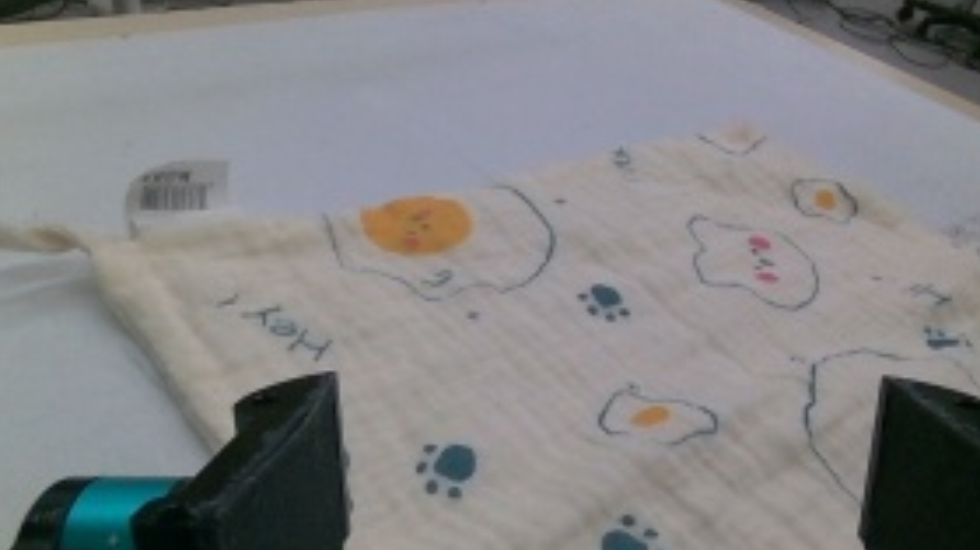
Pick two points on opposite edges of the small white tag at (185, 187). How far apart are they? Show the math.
Physical size: about 3.4 cm
Edge pixels: (128, 206), (225, 174)
Size in pixels = sqrt((225 - 128)^2 + (206 - 174)^2) = 102 px
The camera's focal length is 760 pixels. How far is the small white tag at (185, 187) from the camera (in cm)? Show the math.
Distance from the camera = focal length * physical size / size in pixels = 760 * 3.4 / 102 = 25.3 cm
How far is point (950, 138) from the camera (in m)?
0.42
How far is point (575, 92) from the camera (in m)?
0.37
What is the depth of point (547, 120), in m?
0.34
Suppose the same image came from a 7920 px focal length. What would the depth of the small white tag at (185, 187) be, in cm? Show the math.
Distance from the camera = focal length * physical size / size in pixels = 7920 * 3.4 / 102 = 264.0 cm
